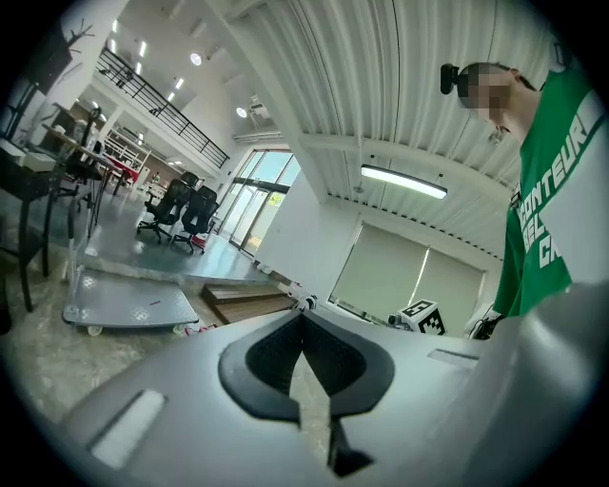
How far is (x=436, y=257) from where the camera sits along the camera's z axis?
2.668 m

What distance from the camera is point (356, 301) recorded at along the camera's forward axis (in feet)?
10.147

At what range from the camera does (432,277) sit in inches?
102.60

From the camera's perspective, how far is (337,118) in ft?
4.925

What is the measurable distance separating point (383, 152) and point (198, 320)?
2752 mm

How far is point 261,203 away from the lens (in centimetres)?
508.9

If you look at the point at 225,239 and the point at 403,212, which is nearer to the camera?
the point at 403,212

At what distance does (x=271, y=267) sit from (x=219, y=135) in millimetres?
6726

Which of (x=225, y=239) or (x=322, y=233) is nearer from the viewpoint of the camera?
(x=322, y=233)

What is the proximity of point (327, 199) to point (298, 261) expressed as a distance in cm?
182.0

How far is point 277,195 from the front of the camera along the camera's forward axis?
16.011 ft

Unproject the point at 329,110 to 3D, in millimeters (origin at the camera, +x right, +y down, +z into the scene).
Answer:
(331, -1658, 1449)

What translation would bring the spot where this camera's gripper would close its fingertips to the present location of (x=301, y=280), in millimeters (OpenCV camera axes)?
(-71, 921, 3395)

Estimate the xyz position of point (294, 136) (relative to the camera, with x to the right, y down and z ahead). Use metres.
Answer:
(-0.139, -1.589, 1.909)

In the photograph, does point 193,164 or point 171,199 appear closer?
point 171,199

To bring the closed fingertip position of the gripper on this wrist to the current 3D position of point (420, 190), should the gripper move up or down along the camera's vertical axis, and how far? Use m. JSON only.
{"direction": "up", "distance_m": 0.711}

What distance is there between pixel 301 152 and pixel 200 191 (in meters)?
1.772

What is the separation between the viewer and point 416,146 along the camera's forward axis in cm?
129.0

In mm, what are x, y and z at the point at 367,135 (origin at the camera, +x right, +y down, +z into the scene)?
(849, -1401, 1570)

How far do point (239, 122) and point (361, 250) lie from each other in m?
7.824

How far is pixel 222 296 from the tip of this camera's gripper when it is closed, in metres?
1.995

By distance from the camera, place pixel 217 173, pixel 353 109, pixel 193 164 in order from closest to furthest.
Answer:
pixel 353 109, pixel 193 164, pixel 217 173

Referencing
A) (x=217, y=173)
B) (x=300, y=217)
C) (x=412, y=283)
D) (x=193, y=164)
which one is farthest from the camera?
(x=217, y=173)

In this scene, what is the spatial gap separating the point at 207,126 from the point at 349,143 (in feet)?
22.684

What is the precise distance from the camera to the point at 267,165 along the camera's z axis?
5.551 meters

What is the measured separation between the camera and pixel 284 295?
10.639 feet

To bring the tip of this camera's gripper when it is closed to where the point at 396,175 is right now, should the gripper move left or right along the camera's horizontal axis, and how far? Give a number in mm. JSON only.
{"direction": "right", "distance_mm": 1157}
